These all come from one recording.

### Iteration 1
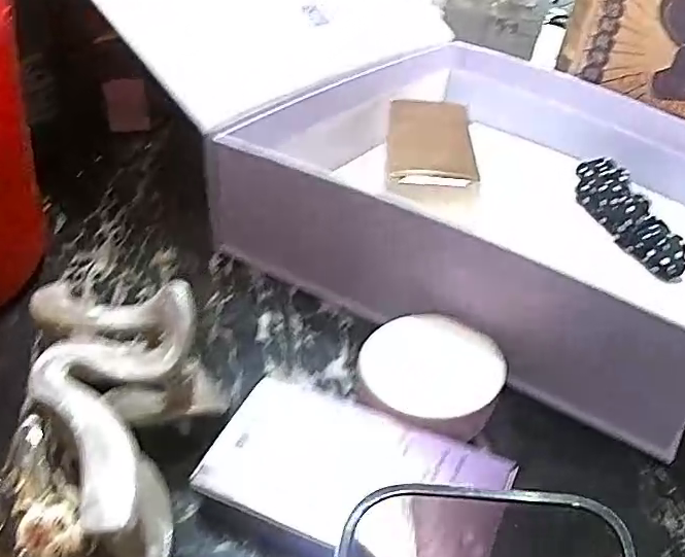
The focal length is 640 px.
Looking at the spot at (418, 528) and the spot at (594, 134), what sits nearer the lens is the spot at (418, 528).

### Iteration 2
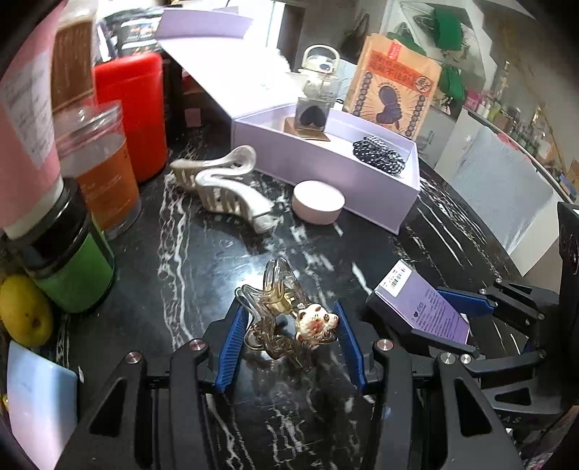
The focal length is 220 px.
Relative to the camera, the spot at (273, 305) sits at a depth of 0.10 m.

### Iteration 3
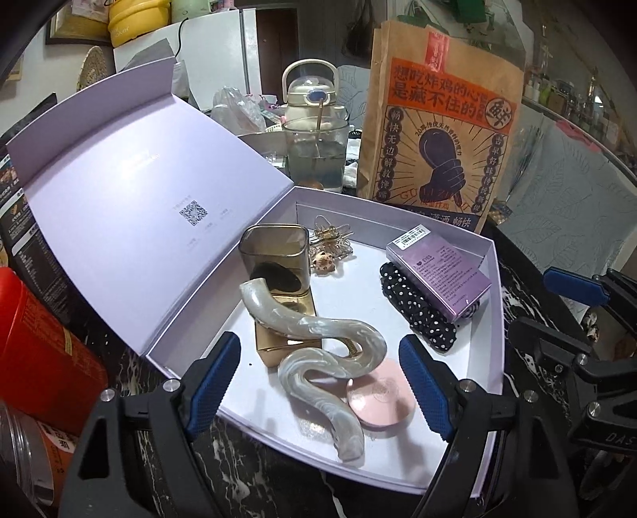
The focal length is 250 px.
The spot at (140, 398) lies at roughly 0.06 m from the camera.
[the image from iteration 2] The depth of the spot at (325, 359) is 0.13 m.
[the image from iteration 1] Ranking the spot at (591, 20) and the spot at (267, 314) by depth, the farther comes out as the spot at (591, 20).
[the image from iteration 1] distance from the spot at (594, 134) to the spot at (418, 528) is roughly 0.35 m
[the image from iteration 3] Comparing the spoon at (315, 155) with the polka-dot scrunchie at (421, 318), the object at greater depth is the spoon.
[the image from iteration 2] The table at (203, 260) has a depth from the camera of 0.16 m.
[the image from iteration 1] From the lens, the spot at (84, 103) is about 0.38 m away.
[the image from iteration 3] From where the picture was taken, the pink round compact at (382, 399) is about 0.14 m away.
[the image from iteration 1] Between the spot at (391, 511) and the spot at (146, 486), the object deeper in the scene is the spot at (146, 486).
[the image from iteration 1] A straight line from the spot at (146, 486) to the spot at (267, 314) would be 0.11 m long.
